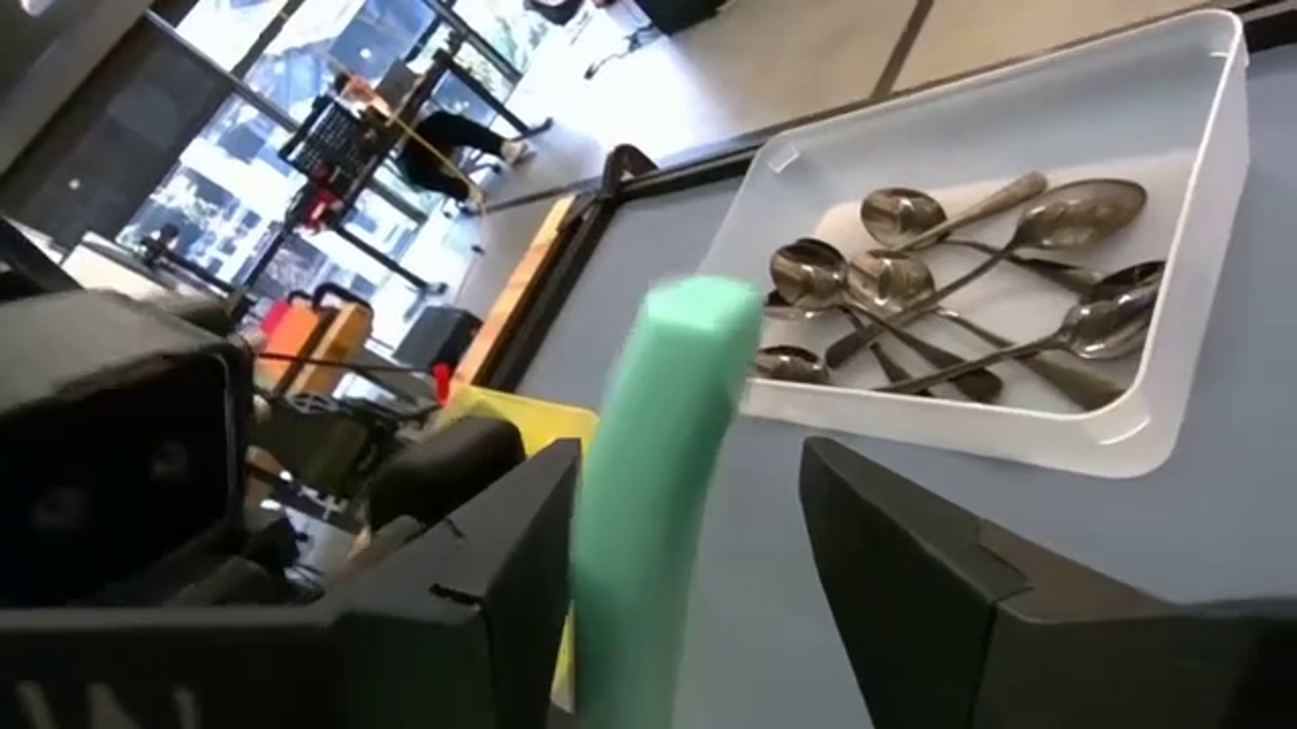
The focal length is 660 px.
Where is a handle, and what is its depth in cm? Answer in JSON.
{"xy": [659, 446], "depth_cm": 8.7}
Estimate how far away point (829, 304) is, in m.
0.409
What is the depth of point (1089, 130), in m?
0.336
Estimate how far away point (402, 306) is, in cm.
399.0
